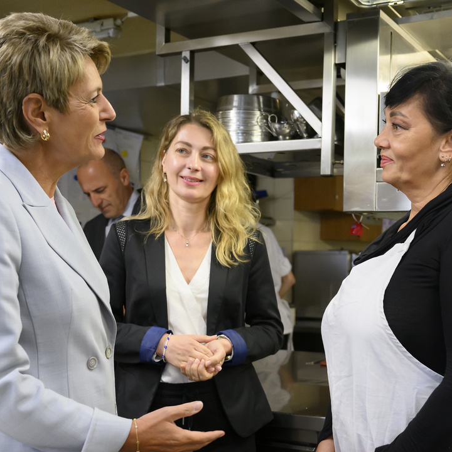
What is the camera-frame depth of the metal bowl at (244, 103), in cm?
227.7
